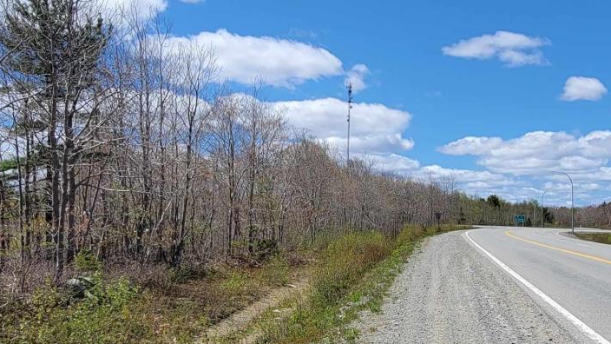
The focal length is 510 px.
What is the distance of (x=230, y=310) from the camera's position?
48.6 feet

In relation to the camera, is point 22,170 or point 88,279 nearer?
point 88,279

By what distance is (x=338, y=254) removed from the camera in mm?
22343

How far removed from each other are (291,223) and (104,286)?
63.5 feet

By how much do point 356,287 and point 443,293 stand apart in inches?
112

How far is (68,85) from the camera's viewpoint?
15953 mm

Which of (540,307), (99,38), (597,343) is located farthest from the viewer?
(99,38)

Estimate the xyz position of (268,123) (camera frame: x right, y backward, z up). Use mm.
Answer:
(-1848, -30135, 2613)

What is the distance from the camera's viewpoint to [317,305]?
1090 centimetres

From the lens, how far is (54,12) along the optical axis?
16.2 m

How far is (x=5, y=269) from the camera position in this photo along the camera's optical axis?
1517 cm

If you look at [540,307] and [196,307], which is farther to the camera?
[196,307]

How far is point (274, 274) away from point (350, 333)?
1348 centimetres

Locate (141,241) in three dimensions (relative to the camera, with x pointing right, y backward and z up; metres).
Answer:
(-6.37, -21.25, -2.89)

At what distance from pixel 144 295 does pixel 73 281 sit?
1814mm

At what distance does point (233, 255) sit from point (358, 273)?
1014cm

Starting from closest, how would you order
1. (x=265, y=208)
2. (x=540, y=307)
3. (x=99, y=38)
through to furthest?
(x=540, y=307) < (x=99, y=38) < (x=265, y=208)

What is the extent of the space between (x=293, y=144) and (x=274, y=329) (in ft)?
83.1

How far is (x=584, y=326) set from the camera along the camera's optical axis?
6.83 metres

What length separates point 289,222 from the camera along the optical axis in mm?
32777

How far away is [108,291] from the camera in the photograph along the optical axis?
13746 mm

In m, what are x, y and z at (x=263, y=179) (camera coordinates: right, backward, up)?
(-2.17, -30.03, -0.59)
